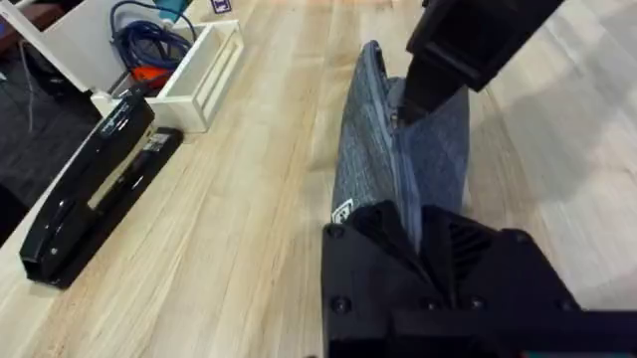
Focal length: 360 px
Can you tell if the spot at pixel (74, 168) is more than 20 inches away from the camera? Return JSON.
Answer: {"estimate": false}
camera distance: the black stapler at (90, 189) less than the white tray at (194, 74)? Return JSON.
Answer: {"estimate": true}
Which has the lower depth value, the spot at pixel (153, 95) or the spot at pixel (554, 177)? Return JSON.
Answer: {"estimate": "spot at pixel (554, 177)"}
Compute the depth of the spot at pixel (135, 126) in camera coordinates. I need it in inches. Return JSON.
Answer: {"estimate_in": 13.3}
Give the depth of the spot at pixel (569, 215) relative to the camera. I need it in inches. Return JSON.
Answer: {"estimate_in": 10.4}
need distance the black stapler at (90, 189) to the spot at pixel (74, 168)
I need it in inches. Return JSON.
Answer: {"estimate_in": 0.8}
